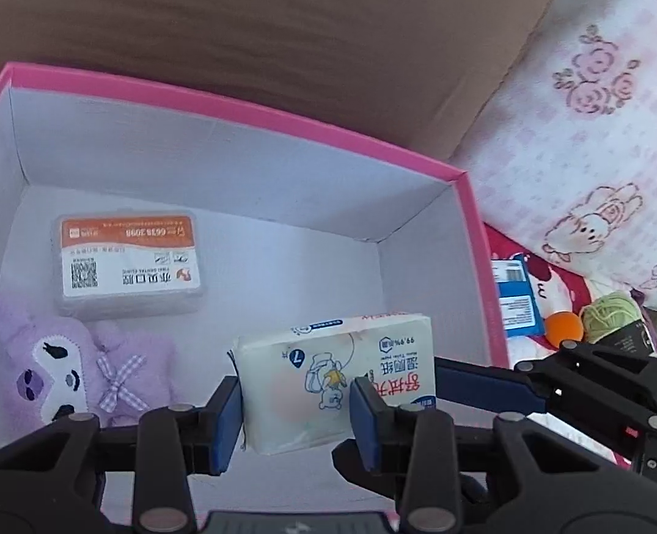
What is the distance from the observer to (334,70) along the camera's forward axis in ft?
0.84

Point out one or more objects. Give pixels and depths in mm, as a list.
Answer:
- purple plush toy (71,375): 195 mm
- orange-labelled plastic case (129,265): 239 mm
- open pink box (230,106): 225 mm

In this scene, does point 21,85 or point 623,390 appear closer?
point 623,390

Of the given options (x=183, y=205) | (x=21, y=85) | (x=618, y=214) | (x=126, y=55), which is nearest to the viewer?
(x=21, y=85)

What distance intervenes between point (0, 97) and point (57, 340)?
0.13m

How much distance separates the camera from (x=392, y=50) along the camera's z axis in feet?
0.83

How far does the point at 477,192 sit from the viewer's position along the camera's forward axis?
0.42 metres

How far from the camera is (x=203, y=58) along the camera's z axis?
0.23 m

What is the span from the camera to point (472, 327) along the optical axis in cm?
26.7

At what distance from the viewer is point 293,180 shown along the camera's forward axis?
289mm

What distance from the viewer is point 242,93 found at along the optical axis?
0.25 m

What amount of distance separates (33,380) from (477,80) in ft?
1.08

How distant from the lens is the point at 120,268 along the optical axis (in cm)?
23.6

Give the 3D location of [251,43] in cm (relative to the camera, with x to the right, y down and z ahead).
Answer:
(-4.1, -12.6, 23.3)

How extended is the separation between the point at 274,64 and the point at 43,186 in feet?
0.57

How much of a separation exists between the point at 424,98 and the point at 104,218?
0.22 meters

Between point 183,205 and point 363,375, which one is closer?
point 363,375

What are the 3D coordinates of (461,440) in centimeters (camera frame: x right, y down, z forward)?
(3.1, 3.9, 9.6)
